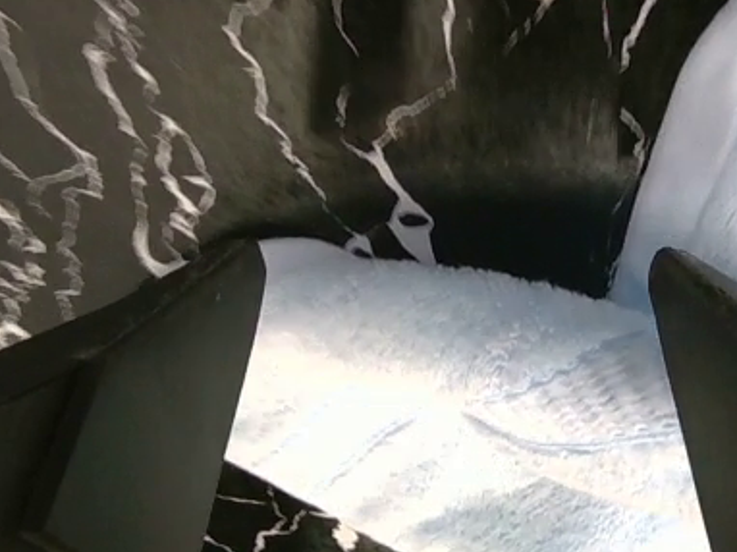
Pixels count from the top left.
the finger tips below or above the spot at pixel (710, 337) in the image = above
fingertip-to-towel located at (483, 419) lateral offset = right by 0.6 centimetres
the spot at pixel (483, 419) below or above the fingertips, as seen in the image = below
